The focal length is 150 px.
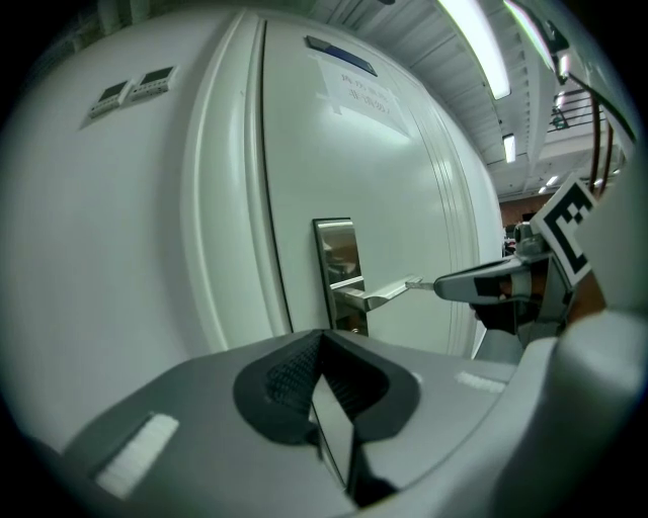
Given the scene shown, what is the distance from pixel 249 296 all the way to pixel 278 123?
10.45 inches

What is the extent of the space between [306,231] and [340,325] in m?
0.15

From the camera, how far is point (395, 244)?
297 mm

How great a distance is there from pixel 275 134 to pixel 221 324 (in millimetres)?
274

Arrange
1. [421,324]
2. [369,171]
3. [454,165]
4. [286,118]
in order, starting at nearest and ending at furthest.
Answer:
1. [286,118]
2. [369,171]
3. [421,324]
4. [454,165]

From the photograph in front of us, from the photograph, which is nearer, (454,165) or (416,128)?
(416,128)

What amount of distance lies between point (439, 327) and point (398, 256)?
339mm

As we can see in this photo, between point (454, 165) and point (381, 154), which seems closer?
point (381, 154)

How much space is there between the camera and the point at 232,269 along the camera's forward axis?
16.0 centimetres

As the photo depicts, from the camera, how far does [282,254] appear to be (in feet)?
0.65

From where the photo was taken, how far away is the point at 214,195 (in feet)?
0.48

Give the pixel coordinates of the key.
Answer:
[419,283]

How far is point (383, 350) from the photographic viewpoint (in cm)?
7.0

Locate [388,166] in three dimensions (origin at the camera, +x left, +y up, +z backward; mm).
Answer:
(-147, 211, -300)

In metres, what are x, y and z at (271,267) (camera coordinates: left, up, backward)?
(0.067, -0.011, -0.193)

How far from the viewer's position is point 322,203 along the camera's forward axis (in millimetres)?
224

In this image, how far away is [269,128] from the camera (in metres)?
0.19

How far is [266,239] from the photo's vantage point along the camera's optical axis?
19.0 cm

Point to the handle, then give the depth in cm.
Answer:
(381, 293), 19.6 cm
